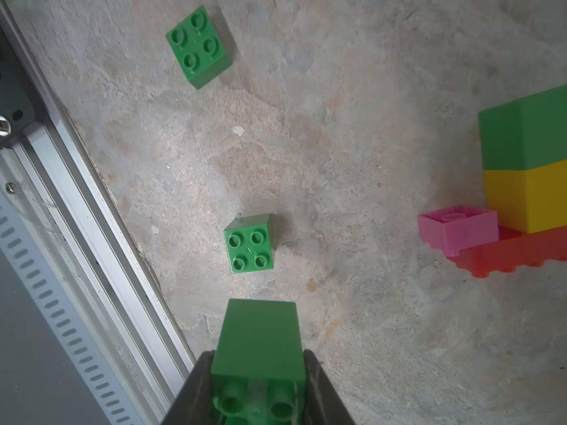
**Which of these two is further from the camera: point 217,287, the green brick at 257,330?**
Point 217,287

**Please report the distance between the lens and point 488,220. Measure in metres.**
0.173 metres

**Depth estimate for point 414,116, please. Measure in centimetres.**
19.3 centimetres

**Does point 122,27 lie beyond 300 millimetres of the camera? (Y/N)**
N

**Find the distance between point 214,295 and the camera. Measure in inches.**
8.7 inches

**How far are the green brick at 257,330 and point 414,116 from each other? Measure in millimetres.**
182 millimetres

